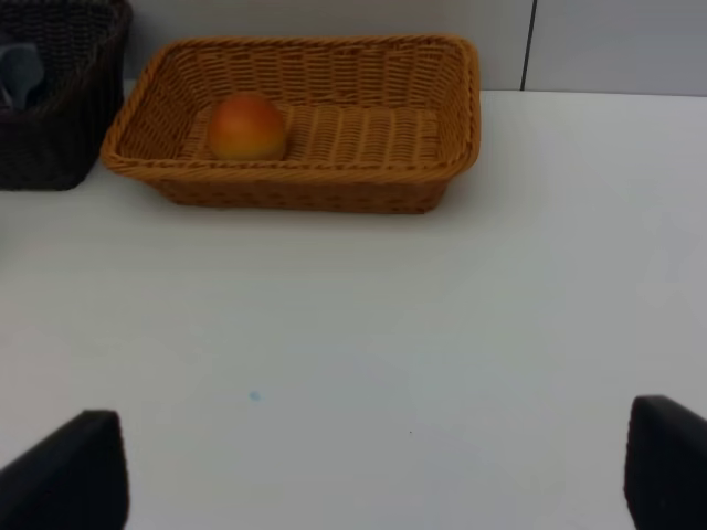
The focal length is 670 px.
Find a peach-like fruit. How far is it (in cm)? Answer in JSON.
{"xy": [246, 127], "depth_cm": 56.3}
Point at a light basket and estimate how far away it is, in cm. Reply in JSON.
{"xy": [322, 190], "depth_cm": 53.7}
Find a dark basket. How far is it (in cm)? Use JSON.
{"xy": [55, 123], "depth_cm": 54.2}
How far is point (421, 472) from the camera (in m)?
0.406
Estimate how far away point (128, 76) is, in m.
0.734
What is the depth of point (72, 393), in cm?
45.5
